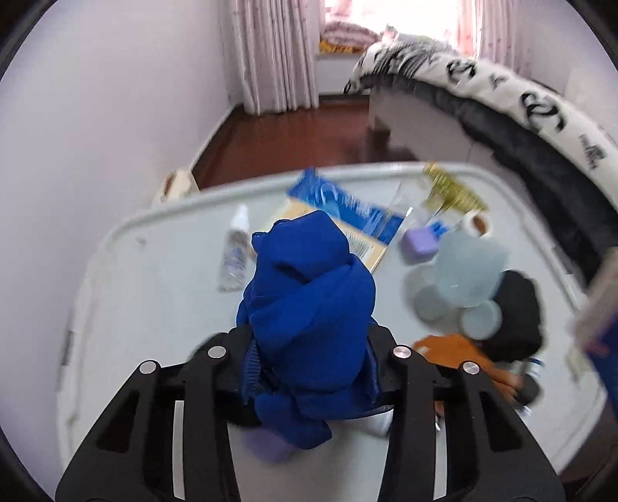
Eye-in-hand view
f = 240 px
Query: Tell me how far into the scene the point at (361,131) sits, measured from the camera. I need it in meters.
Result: Looks like 1.299m.
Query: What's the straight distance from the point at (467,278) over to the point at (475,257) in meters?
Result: Estimated: 0.016m.
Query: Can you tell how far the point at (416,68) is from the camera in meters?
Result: 0.509m from the camera.
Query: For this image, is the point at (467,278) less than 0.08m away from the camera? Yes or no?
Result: No.
